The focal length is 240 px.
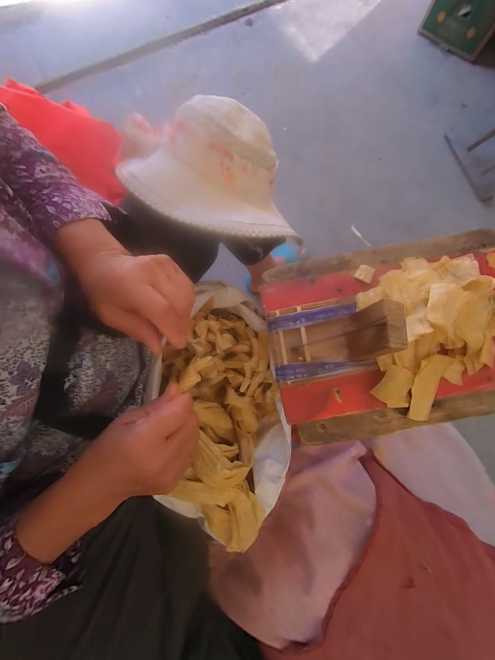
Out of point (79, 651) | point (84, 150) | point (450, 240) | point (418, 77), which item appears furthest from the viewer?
point (418, 77)

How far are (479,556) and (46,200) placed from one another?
0.943 m

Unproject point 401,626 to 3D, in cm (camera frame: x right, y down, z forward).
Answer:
(24.3, 46.6, 37.9)

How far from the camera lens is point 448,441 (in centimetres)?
64.4

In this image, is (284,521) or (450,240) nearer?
(450,240)

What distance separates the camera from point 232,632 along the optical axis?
15.85 inches

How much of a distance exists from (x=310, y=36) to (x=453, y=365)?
4.913ft

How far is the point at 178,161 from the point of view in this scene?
327 mm

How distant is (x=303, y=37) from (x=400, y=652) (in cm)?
186.2

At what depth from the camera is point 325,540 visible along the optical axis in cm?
43.9

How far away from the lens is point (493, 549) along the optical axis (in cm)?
52.8

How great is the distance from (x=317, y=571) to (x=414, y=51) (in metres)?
1.823

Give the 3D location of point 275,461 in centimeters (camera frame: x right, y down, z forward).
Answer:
(4.5, 21.8, 39.8)

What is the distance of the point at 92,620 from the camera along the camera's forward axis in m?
0.245

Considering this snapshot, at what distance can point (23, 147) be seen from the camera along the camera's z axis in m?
0.245

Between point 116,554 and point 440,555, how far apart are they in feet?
1.909

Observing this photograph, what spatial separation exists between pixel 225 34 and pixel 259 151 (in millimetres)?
1235

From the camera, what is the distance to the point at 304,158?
0.879 meters

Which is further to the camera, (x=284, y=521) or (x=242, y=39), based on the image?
(x=242, y=39)

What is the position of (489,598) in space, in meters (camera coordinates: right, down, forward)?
(0.450, 0.499, 0.447)

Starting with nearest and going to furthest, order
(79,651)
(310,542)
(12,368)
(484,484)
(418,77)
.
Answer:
(12,368), (79,651), (310,542), (484,484), (418,77)

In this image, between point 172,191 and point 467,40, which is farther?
point 467,40

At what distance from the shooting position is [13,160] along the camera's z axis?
0.237 m
